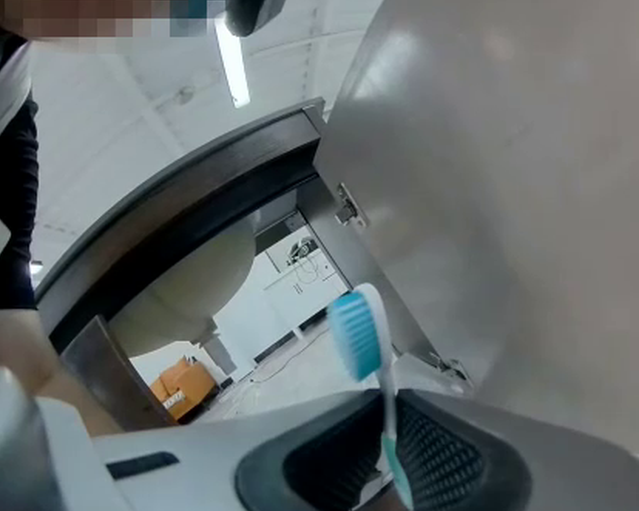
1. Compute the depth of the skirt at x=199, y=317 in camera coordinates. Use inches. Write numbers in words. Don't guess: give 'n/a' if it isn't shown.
n/a
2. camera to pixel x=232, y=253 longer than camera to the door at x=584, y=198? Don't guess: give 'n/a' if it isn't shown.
Yes
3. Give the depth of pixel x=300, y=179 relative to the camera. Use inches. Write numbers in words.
Thirteen inches
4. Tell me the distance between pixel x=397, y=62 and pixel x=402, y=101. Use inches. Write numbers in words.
One inch
